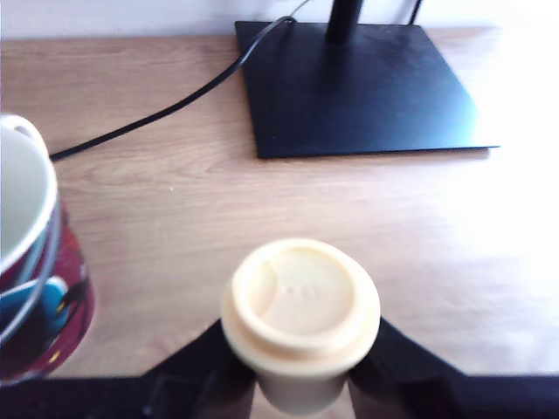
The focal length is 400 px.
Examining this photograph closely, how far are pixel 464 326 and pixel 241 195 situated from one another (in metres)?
0.14

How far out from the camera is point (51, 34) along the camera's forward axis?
0.34 meters

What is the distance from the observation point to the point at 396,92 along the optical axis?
12.53 inches

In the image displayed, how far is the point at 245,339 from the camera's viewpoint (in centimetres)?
7.9

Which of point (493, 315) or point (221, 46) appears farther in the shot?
point (221, 46)

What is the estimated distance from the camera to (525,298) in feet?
0.72

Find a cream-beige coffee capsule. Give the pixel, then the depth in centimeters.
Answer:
[301,315], 7.9 centimeters

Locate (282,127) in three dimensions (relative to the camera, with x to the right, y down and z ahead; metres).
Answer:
(0.003, -0.058, 0.280)

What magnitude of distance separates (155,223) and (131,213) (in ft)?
0.05

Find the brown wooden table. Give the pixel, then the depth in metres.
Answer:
[175,210], 0.232 metres

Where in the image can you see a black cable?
(175, 105)

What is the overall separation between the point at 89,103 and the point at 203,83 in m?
0.09

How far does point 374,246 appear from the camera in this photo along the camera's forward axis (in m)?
0.23

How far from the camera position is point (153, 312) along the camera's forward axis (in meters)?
0.19

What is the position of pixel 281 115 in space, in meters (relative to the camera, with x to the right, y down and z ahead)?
(0.002, -0.068, 0.287)

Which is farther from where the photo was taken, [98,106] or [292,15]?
[292,15]

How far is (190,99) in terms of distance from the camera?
0.30 metres

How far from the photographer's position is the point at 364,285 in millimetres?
86

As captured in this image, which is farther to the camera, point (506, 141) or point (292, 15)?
point (292, 15)

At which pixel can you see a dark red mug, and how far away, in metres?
(26, 289), 0.124 metres

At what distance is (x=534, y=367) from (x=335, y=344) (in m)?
0.17
